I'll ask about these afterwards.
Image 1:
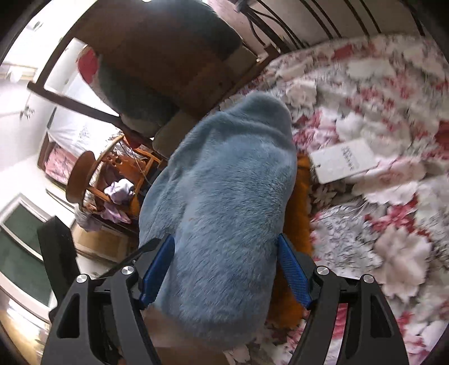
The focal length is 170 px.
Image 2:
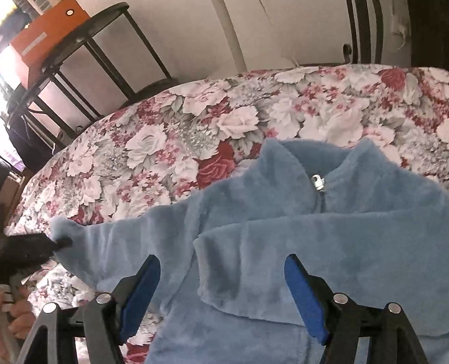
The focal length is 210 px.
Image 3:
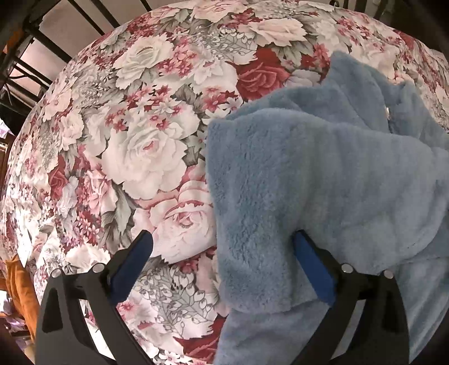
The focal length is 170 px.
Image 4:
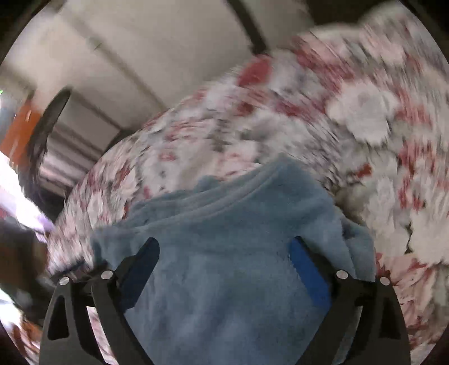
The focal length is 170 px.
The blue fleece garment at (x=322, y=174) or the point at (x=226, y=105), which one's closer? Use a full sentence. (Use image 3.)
Weighing the point at (x=226, y=105) against the blue fleece garment at (x=322, y=174) for camera distance, the nearer is the blue fleece garment at (x=322, y=174).

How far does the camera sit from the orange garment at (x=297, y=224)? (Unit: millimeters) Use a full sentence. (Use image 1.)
The picture puts the orange garment at (x=297, y=224) at a depth of 182 mm.

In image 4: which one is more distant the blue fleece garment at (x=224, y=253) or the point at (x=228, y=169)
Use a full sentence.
Comparing the blue fleece garment at (x=224, y=253) with the point at (x=228, y=169), the object at greater depth is the point at (x=228, y=169).

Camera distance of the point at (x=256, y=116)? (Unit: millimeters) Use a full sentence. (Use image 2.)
The point at (x=256, y=116) is at a depth of 298 mm.

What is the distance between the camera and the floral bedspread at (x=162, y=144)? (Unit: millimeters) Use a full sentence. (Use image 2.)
The z-distance from the camera to the floral bedspread at (x=162, y=144) is 367 mm.

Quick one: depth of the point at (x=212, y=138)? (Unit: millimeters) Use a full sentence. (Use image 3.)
The distance between the lens and the point at (x=212, y=138) is 127 mm.

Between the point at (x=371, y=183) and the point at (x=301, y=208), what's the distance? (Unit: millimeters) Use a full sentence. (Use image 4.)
The vector from the point at (x=371, y=183) to the point at (x=301, y=208) has a length of 76 mm.

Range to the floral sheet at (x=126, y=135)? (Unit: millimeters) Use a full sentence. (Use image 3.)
The range from the camera to the floral sheet at (x=126, y=135) is 167 mm.

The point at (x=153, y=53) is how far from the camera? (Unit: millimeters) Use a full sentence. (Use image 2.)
The z-distance from the camera to the point at (x=153, y=53) is 673 mm.

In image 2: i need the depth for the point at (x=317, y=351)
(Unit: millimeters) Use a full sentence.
The point at (x=317, y=351) appears at a camera distance of 122 mm.

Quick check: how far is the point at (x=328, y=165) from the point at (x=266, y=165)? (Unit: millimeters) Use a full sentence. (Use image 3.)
The segment joining the point at (x=328, y=165) and the point at (x=266, y=165) has a length of 45 mm.

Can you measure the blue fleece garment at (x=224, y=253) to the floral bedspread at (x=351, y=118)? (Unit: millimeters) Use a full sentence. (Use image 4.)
The floral bedspread at (x=351, y=118) lies at a distance from the blue fleece garment at (x=224, y=253) of about 192 mm.

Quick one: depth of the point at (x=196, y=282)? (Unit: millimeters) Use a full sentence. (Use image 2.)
Relative to the camera, the point at (x=196, y=282) sits at a depth of 207 mm.

